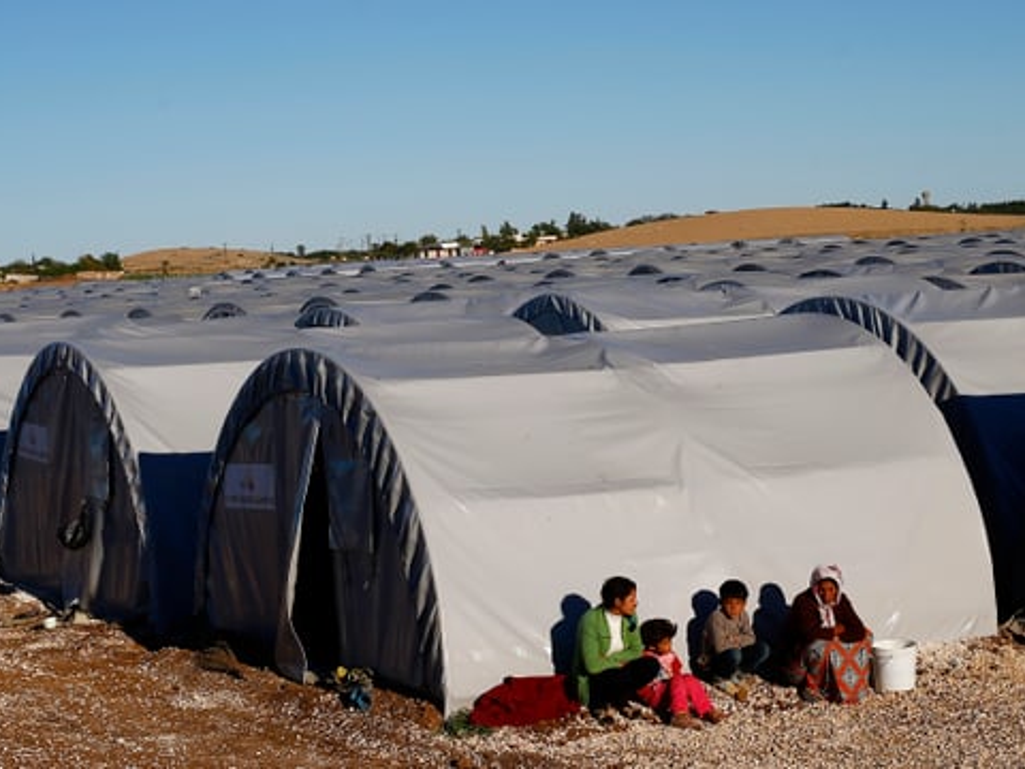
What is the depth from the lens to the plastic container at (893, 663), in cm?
1112.5
